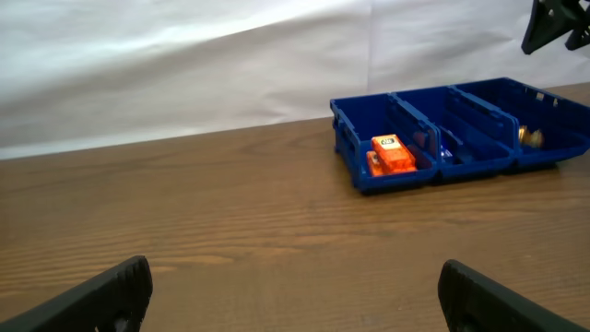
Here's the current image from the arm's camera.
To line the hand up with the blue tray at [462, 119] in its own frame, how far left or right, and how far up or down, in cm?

right by 23.7 cm and down by 6.2 cm

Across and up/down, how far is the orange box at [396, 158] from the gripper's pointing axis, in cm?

right by 12.0 cm and down by 8.7 cm

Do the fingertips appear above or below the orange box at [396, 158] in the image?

below

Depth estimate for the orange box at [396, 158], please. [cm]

approximately 38.3 cm

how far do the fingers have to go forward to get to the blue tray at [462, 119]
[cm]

approximately 37.6 cm

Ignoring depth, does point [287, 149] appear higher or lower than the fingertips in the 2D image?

higher

